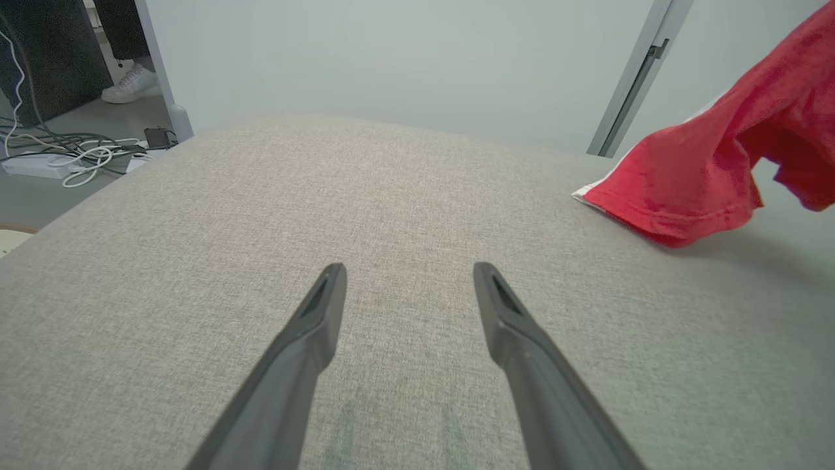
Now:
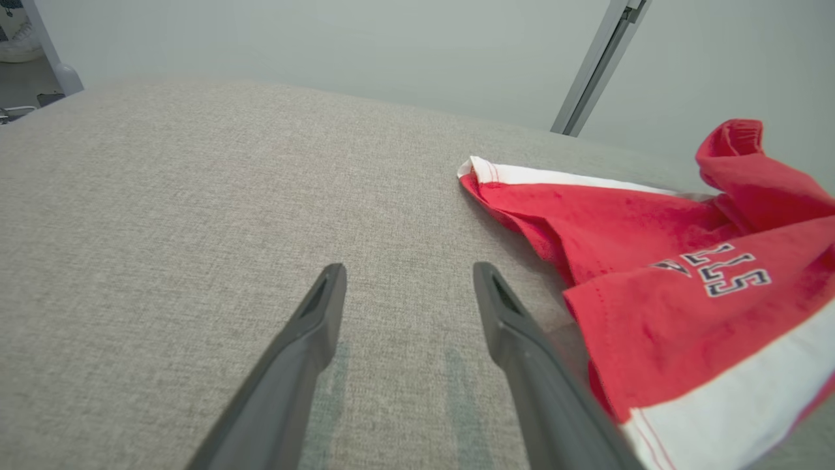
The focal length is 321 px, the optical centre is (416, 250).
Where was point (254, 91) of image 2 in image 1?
[348, 125]
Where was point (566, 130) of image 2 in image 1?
[601, 152]
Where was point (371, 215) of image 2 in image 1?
[447, 206]
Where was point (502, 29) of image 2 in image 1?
[539, 69]
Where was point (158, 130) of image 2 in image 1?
[291, 151]
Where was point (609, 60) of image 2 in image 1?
[638, 91]
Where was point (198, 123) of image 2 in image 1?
[316, 147]
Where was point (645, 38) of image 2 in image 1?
[671, 71]
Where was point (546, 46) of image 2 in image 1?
[579, 81]
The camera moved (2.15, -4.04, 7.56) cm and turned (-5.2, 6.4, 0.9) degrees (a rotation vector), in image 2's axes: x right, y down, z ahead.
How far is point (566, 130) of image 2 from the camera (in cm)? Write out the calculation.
In image 1: (601, 152)
Lens distortion: small
With the camera's turn undone = (601, 152) rotated by (5.2, -6.4, -0.9) degrees = (559, 123)
Shift in x = 559 - 566 = -7 px, too small to triangulate
Depth ≈ 65.1 cm
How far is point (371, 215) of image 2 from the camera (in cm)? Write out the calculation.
In image 1: (447, 206)
Lens distortion: small
With the camera's turn undone = (447, 206) rotated by (5.2, -6.4, -0.9) degrees = (410, 176)
Shift in x = 410 - 371 = 39 px
Pixels from centre = 410 - 416 = -6 px
Depth = (focal length · move right - pixels from centre · move ahead) / shift = (321 · 2.15 - (-6) · 7.56) / 39 = (690.15 - (-45.36)) / 39 = 735.51 / 39 = 18.9 cm
